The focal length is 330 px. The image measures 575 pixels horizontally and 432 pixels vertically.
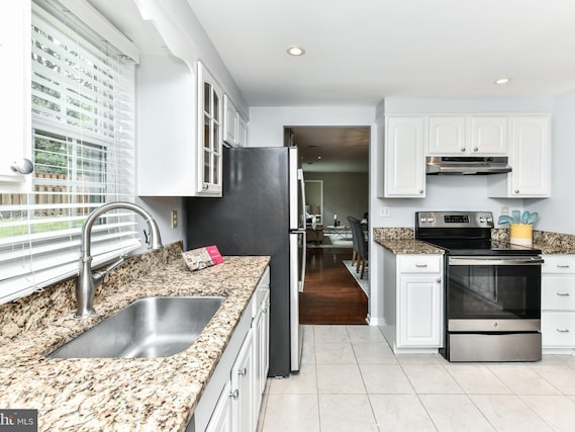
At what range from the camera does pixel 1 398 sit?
0.68m

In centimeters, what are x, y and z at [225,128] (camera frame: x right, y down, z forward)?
(-42, -60, 229)

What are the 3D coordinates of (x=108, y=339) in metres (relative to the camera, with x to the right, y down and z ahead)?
(-0.65, 0.45, 1.21)

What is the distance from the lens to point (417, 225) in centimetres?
333

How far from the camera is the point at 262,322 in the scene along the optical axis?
1.93m

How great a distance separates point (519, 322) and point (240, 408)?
8.00 feet

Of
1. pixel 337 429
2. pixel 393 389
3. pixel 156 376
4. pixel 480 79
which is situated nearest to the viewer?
pixel 156 376

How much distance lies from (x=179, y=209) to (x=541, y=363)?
301 centimetres

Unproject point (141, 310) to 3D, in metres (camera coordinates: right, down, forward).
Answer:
(-0.61, 0.39, 1.41)

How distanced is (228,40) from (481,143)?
7.90 ft

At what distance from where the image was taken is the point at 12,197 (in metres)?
1.02

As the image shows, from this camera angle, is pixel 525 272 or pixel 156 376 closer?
pixel 156 376

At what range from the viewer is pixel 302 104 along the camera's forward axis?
337cm

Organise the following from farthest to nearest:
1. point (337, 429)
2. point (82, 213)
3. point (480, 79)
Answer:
point (480, 79) → point (337, 429) → point (82, 213)

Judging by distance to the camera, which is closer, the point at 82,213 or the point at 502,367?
the point at 82,213

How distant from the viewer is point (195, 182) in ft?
5.60

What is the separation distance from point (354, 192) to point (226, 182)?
8667 millimetres

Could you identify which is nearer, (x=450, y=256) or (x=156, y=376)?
(x=156, y=376)

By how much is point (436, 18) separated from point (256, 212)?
1545 mm

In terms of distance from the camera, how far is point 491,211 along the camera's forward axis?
3.36m

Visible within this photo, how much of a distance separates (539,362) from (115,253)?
3147 millimetres

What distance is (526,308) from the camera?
2651 millimetres

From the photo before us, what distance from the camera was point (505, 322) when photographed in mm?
2640
